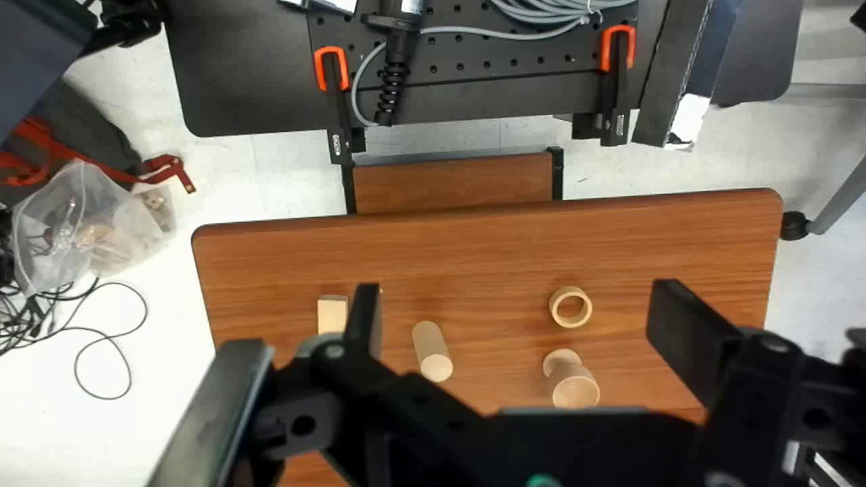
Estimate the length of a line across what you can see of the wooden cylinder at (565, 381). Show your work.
Actual size: about 4.6 cm
Endpoints: (548, 389), (590, 372)
Size in pixels = sqrt((590 - 548)^2 + (389 - 372)^2) = 45 px
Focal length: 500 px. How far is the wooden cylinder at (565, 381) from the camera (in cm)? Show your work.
Distance from the camera = focal length * actual size / size in pixels = 500 * 4.6 / 45 = 51.1 cm
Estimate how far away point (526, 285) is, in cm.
53.3
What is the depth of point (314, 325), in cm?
54.8
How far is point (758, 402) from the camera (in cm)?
9.1
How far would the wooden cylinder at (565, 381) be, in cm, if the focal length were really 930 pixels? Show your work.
Distance from the camera = focal length * actual size / size in pixels = 930 * 4.6 / 45 = 95.1 cm
